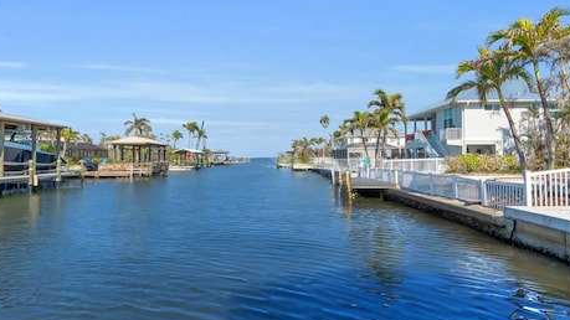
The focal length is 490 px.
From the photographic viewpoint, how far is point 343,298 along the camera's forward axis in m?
8.30

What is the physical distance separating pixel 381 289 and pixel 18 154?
107ft

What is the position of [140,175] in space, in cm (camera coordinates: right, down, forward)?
(-1555, 167, 5234)

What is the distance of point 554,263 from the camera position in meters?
10.8

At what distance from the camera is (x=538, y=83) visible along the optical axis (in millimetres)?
15766

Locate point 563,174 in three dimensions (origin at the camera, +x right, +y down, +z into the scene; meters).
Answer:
(7.18, 0.37, 13.14)

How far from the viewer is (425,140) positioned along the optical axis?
4200cm

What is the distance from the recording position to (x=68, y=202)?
82.1 feet

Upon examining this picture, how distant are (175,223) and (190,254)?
609cm

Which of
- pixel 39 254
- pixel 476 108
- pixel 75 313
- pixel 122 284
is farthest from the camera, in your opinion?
pixel 476 108

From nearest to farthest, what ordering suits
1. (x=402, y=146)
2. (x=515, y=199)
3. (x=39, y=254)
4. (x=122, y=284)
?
(x=122, y=284)
(x=39, y=254)
(x=515, y=199)
(x=402, y=146)

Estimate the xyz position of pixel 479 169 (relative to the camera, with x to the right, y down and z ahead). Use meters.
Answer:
(10.68, 0.51, 27.67)

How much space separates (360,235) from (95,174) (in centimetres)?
3786

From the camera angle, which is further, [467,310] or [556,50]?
[556,50]

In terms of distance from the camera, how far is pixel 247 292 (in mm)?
8593

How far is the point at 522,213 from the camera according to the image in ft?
40.6

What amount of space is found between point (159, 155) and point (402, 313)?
226 ft

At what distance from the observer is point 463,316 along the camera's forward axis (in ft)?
24.0

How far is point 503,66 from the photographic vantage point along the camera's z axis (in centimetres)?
1800

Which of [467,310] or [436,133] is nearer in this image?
[467,310]

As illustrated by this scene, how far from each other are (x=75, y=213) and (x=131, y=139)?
32.2m

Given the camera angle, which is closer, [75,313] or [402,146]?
[75,313]

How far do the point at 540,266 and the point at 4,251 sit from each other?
40.8 feet
